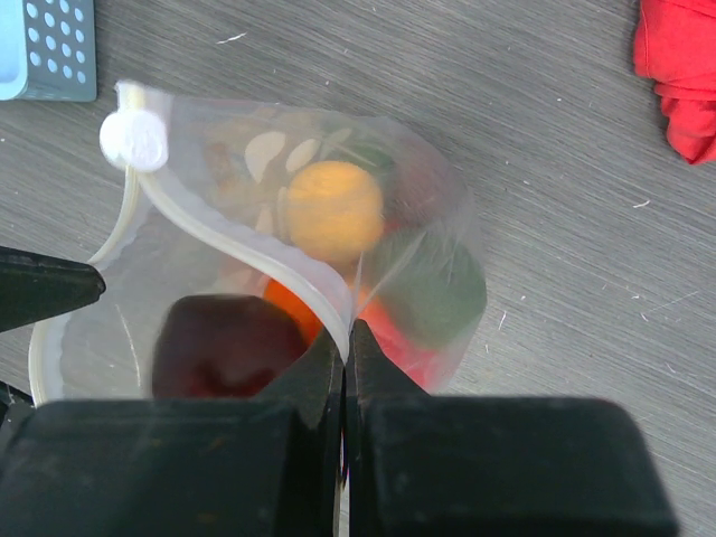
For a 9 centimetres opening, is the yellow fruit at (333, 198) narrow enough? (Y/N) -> Y
